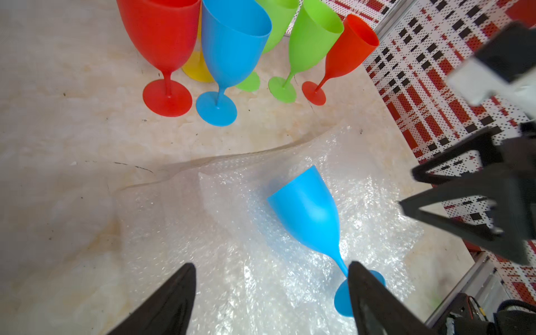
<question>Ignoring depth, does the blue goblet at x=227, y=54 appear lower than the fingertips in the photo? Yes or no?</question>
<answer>No.</answer>
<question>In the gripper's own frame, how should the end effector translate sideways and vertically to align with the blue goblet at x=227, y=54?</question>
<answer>Left 0.051 meters, up 0.098 meters.</answer>
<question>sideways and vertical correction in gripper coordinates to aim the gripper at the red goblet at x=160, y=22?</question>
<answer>Left 0.109 meters, up 0.123 meters.</answer>
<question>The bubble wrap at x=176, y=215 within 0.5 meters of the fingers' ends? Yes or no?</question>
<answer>Yes.</answer>
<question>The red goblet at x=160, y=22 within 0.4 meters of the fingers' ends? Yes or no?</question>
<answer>Yes.</answer>
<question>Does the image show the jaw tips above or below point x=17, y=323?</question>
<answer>Above.</answer>
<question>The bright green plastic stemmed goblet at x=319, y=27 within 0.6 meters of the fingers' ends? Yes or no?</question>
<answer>Yes.</answer>
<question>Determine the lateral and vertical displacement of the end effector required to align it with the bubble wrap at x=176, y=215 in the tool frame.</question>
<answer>Left 0.130 meters, down 0.086 meters.</answer>
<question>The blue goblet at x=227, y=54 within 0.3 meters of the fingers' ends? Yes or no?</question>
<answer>Yes.</answer>
